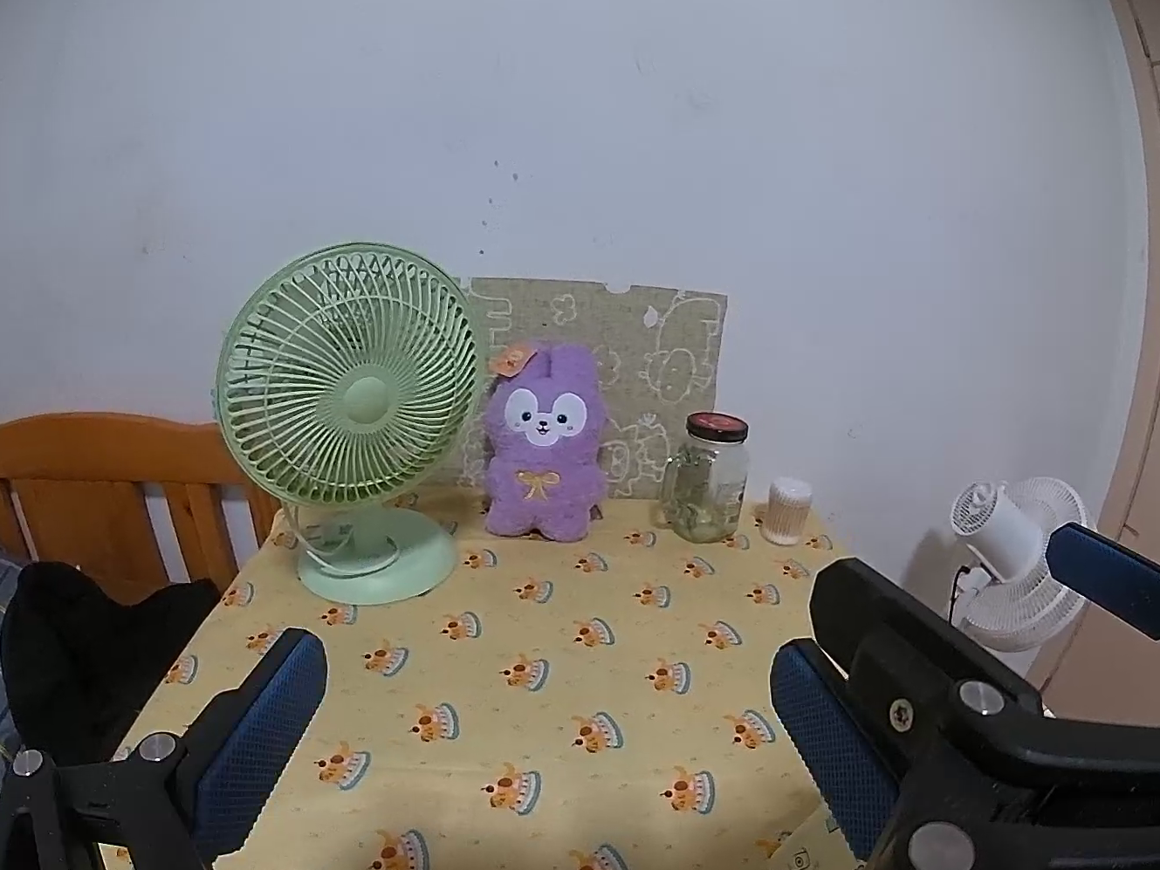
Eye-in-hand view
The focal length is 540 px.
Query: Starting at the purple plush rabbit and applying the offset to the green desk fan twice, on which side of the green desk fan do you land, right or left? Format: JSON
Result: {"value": "left"}
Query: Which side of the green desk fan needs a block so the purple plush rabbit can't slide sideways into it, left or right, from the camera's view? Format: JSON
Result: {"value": "right"}
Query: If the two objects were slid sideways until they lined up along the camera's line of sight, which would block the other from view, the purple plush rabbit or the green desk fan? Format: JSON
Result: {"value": "the green desk fan"}
